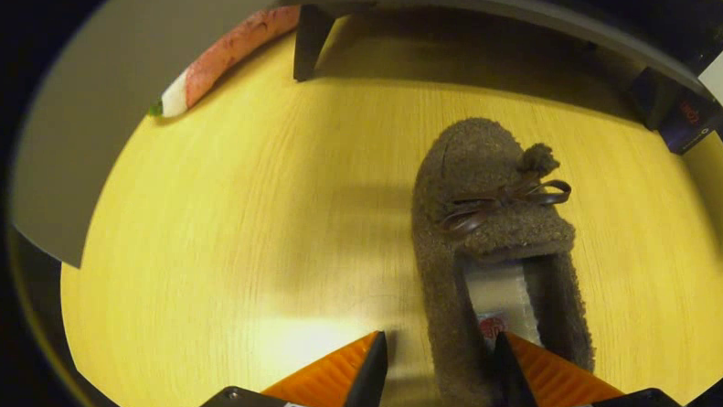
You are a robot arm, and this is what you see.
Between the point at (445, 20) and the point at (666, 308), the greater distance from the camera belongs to the point at (445, 20).
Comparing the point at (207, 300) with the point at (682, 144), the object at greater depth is the point at (682, 144).
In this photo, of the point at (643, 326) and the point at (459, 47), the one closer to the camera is the point at (643, 326).
